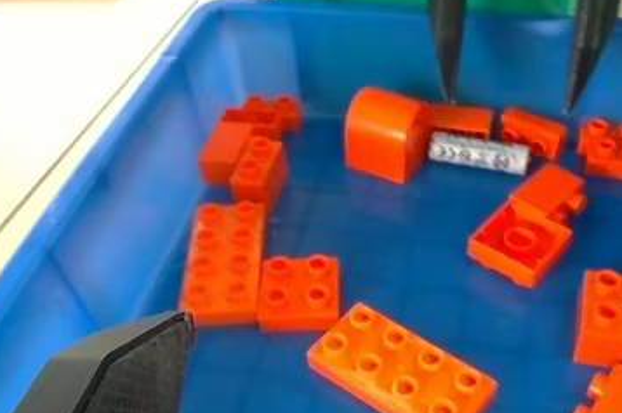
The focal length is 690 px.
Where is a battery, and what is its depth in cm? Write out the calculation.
Position in the image: (478, 157)
Opposite edges: (430, 145), (528, 161)
Span in the image = √((528 − 430)² + (161 − 145)²) = 99 px
Real span ≈ 4.4 cm
Depth = focal length × real span / span in the image = 690 × 4.4 / 99 = 30.7 cm
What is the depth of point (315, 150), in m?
0.33
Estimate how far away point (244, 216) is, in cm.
27.9
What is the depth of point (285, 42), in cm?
32.1
